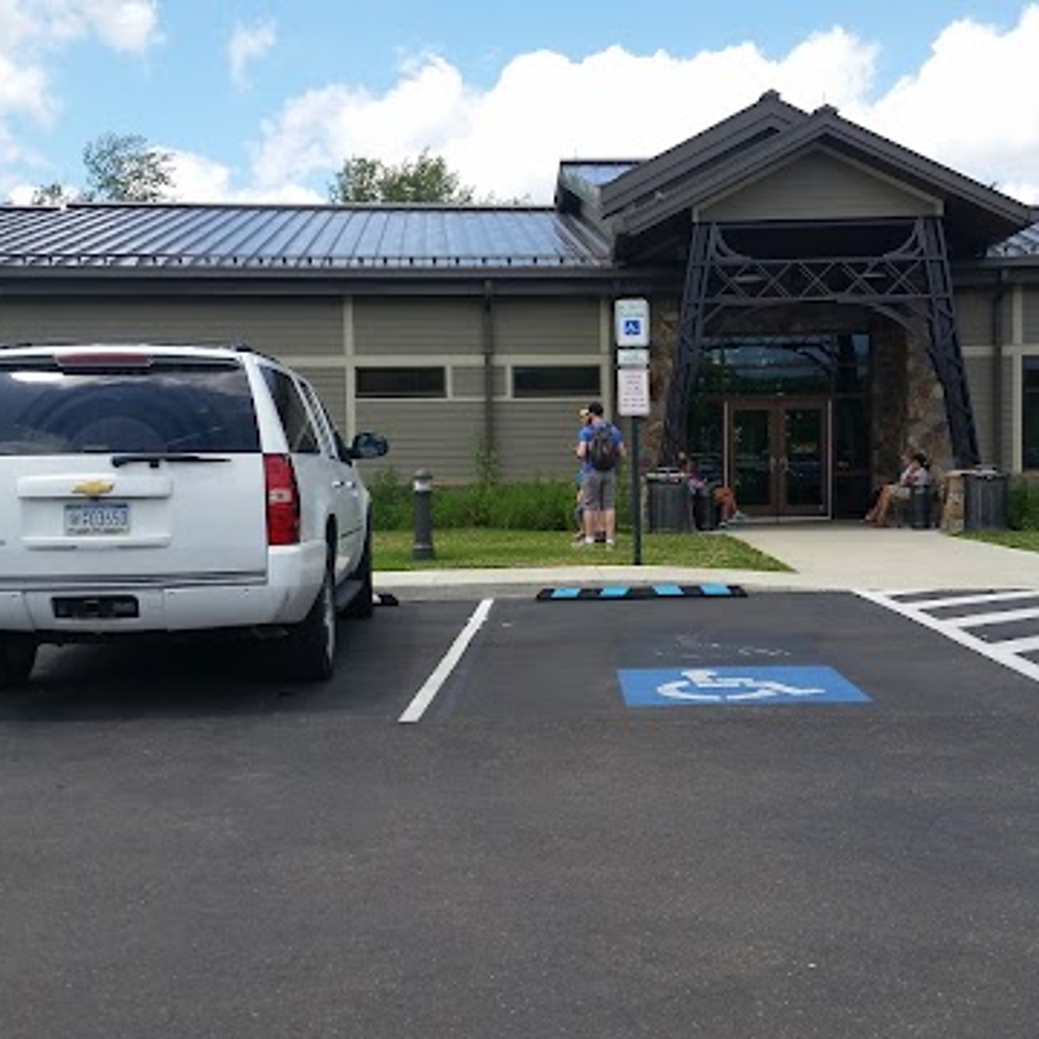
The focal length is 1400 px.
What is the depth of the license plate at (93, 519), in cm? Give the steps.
Opposite edges: (63, 519), (130, 518)
Physical span: about 35.5 cm
Span in the image = sqrt((130 - 63)^2 + (519 - 518)^2) = 67 px
Distance = focal length * physical span / span in the image = 1400 * 35.5 / 67 = 741.8 cm
